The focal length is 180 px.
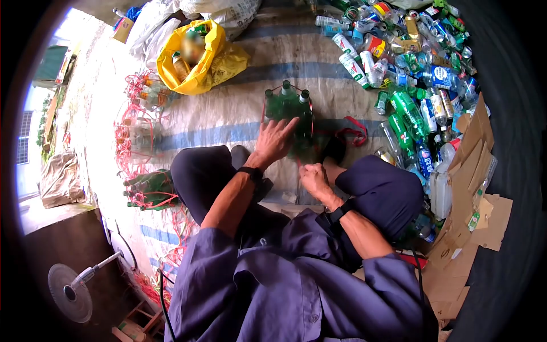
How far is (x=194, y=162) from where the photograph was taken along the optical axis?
350 mm

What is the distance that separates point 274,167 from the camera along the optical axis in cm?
80.6

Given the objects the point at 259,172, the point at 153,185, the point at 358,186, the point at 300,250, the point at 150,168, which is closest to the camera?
the point at 300,250

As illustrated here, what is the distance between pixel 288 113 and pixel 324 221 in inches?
15.96

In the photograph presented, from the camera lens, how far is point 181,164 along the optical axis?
13.48 inches

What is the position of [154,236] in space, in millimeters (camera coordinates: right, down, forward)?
(-914, 452, 908)

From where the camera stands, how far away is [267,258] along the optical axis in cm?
30.4

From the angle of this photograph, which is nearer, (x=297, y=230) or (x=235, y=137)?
(x=297, y=230)

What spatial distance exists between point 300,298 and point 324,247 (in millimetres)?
204

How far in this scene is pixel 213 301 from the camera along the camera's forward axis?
0.573 feet

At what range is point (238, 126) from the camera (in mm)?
795

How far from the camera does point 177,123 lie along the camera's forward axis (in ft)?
2.718

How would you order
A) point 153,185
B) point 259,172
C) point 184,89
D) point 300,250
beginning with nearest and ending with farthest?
point 300,250, point 259,172, point 184,89, point 153,185

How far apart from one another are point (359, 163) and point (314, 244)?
33.0 cm

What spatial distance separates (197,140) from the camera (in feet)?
2.688

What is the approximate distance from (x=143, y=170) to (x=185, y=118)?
0.458m

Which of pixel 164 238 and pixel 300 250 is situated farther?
pixel 164 238

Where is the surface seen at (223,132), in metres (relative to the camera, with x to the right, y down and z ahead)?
(-0.298, -0.188, 0.797)

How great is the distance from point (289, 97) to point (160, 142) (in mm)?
795

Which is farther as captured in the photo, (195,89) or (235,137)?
(235,137)

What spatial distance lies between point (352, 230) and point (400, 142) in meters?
0.549

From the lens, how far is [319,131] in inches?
31.70

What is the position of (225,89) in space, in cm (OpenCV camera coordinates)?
(-30.4, -41.5, 79.0)
